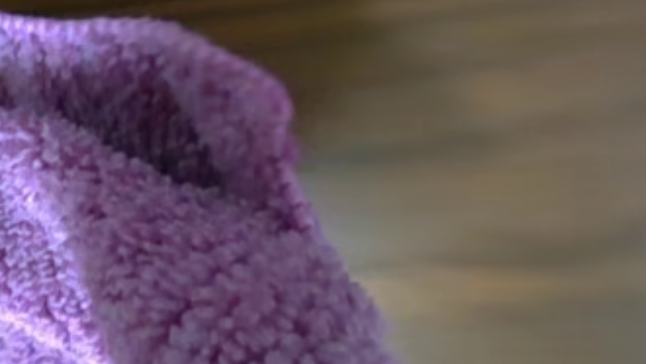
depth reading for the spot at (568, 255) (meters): 0.164
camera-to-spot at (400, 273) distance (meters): 0.163
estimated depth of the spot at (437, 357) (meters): 0.176
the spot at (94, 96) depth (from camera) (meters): 0.127
